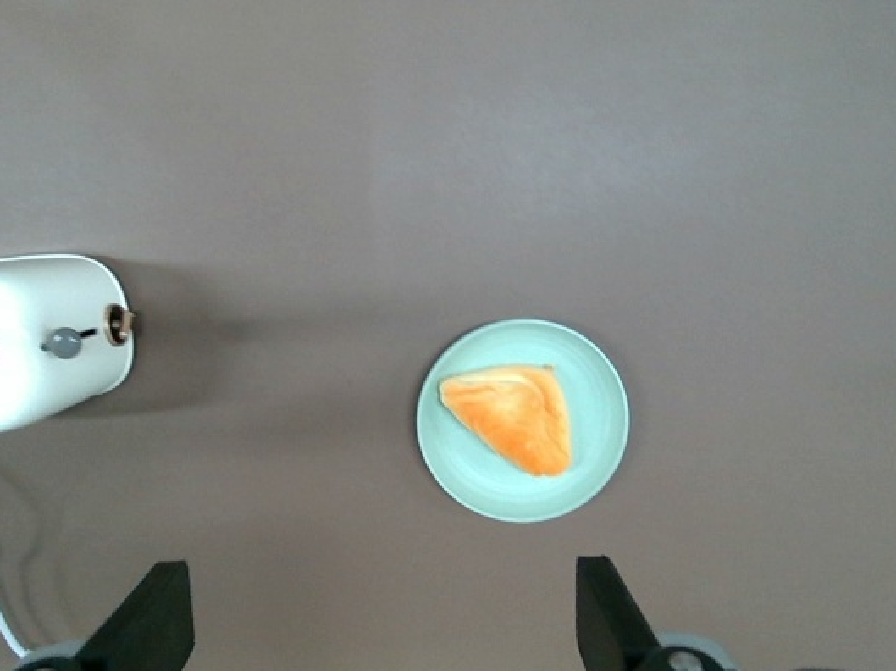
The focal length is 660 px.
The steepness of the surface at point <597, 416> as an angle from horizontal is 5 degrees.
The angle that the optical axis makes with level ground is 80 degrees.
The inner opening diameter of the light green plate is 18.6 cm.
